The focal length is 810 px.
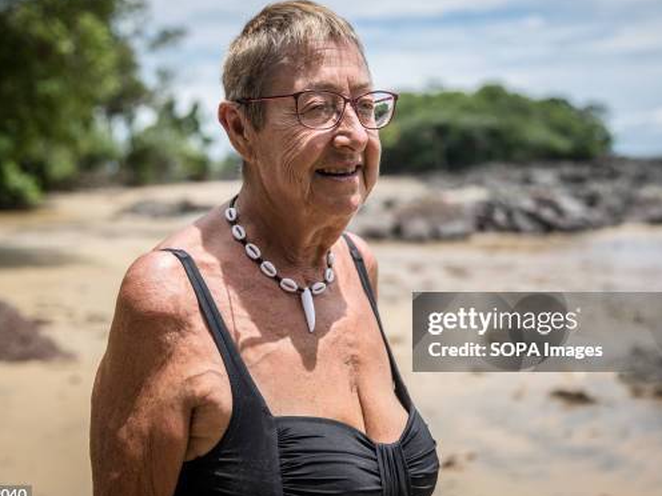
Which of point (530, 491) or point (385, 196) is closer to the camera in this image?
point (530, 491)

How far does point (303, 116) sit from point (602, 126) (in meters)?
47.8

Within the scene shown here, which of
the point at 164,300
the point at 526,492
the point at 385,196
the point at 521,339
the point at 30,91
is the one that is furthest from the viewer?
the point at 385,196

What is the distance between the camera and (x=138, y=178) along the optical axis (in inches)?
1366

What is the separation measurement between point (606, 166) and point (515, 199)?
19421 millimetres

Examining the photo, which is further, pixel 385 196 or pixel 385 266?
pixel 385 196

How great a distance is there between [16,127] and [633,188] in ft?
70.7

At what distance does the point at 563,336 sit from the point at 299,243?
5018 millimetres

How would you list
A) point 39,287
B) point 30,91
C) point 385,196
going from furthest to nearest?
point 385,196 > point 30,91 > point 39,287

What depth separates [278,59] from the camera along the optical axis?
1724 mm

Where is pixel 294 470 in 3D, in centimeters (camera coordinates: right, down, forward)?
(-7, 45, 165)

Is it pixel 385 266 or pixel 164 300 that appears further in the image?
pixel 385 266

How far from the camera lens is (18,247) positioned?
48.0ft

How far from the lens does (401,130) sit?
38.5 meters

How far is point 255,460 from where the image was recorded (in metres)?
1.63

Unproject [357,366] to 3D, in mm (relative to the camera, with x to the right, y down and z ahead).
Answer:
(63, 284, 1950)

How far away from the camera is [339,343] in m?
1.93

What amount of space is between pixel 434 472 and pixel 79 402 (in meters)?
4.35

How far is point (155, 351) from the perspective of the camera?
1.61 meters

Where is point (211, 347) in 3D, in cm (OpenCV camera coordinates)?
(-24, 20, 165)

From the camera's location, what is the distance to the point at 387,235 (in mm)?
17034

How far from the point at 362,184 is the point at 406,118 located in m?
39.7

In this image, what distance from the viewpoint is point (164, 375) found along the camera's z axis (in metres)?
1.60
